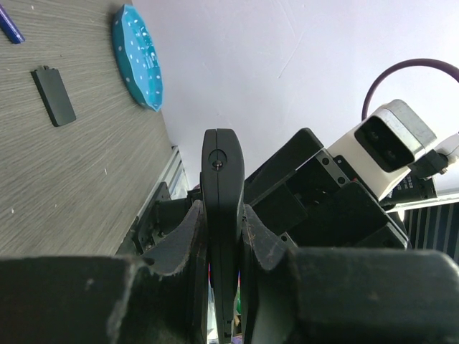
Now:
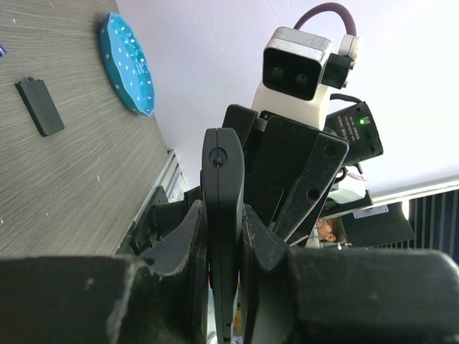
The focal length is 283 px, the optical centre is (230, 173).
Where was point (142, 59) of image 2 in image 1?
[152, 53]
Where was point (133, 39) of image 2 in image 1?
[144, 33]
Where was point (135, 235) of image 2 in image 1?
[138, 230]
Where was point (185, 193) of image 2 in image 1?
[188, 192]
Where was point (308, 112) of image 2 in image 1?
moved
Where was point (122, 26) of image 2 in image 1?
[135, 18]
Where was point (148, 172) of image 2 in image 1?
[153, 167]
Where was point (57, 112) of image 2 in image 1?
[69, 102]
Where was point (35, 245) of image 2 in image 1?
[43, 236]
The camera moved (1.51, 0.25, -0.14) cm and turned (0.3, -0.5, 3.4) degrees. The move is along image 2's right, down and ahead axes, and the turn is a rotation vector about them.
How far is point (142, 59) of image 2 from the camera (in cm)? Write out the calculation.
In image 1: (152, 53)
Lens distortion: small
With the camera's turn undone = (152, 53) rotated by (-0.3, 0.5, -3.4) degrees = (148, 60)
Disparity in x = 148 - 142 = 6 px, too small to triangulate
Depth ≈ 62.5 cm
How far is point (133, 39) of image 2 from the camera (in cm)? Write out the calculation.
In image 1: (144, 33)
Lens distortion: small
With the camera's turn undone = (144, 33) rotated by (-0.3, 0.5, -3.4) degrees = (139, 40)
Disparity in x = 139 - 133 = 6 px, too small to triangulate
Depth ≈ 59.3 cm
